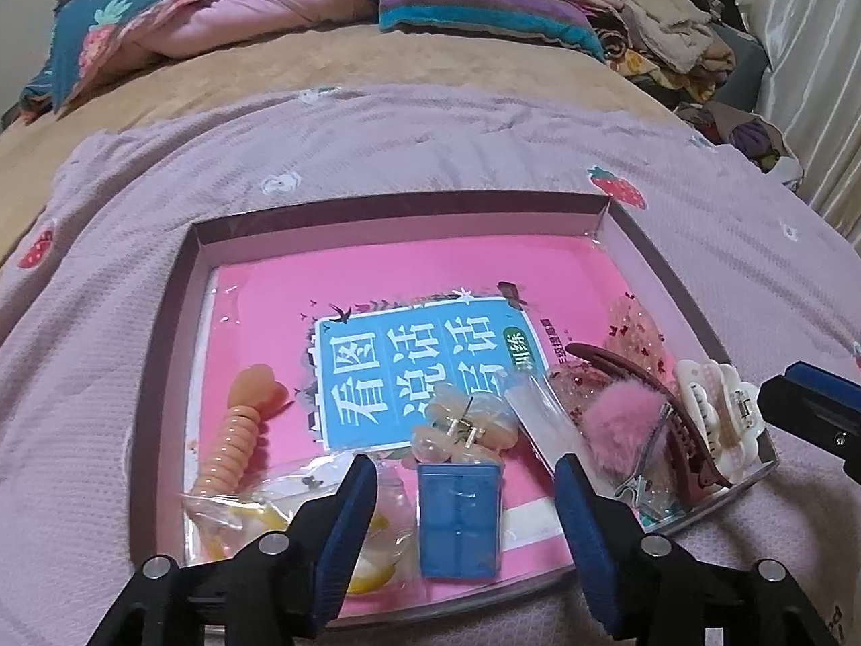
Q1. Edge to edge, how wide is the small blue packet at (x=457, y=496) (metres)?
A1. ~0.03 metres

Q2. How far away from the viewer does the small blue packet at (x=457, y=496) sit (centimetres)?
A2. ~14 centimetres

